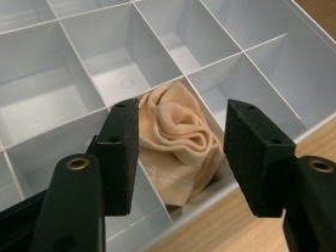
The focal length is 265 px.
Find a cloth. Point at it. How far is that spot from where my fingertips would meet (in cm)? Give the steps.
Where the fingertips would meet: at (179, 123), depth ~ 11.4 cm
Cloth: at (182, 136), depth ~ 16.3 cm
Forward = object depth - fingertip depth = 16.3 - 11.4 = 4.9 cm
Right of the fingertips ~ 0.6 cm
Down from the fingertips ~ 1.1 cm
Straight-line distance = sqrt(forward**2 + right**2 + down**2) = sqrt(4.9**2 + 0.6**2 + 1.1**2) = 5.1 cm
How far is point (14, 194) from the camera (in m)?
0.179
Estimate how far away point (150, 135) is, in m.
0.163
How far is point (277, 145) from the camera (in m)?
0.071
